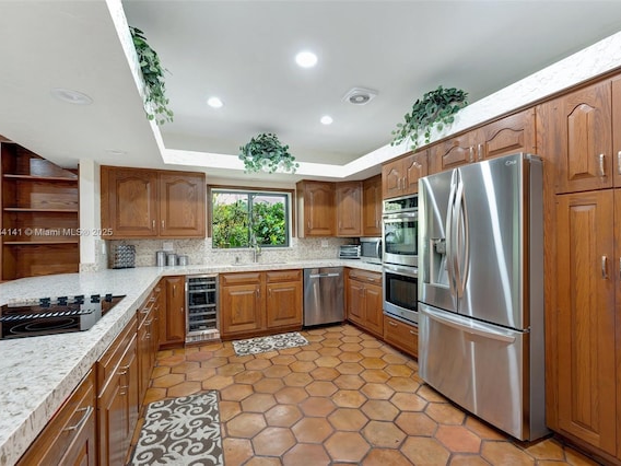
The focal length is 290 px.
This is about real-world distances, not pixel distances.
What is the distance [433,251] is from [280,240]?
273cm

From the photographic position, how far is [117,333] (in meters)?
1.39

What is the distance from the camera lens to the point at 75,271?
356 centimetres

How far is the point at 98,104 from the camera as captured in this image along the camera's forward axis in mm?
1879

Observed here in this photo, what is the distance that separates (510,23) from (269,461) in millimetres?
2955

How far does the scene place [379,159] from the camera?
3.35 m

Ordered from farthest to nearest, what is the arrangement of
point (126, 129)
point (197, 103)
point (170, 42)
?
point (197, 103) > point (126, 129) > point (170, 42)

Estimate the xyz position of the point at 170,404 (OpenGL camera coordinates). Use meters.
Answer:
(-1.05, -1.28, -2.26)

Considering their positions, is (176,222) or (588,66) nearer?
(588,66)

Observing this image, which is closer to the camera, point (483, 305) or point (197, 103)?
point (483, 305)

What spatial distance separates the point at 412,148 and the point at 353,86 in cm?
79

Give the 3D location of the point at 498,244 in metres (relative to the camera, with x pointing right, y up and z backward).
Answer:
(1.19, -0.07, -1.80)

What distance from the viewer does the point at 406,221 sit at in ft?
9.38

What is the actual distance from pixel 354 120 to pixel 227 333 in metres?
2.90

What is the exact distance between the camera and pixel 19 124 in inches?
86.6

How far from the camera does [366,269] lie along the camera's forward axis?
3.64 m

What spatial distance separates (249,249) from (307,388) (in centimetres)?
238

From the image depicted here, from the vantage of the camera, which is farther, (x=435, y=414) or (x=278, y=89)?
(x=278, y=89)

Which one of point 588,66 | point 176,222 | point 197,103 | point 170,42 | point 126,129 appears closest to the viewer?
point 588,66

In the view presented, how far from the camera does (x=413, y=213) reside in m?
2.76

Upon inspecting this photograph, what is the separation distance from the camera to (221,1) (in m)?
1.62

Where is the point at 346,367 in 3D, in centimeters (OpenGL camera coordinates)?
(35, -129, -282)

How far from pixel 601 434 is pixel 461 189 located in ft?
5.05
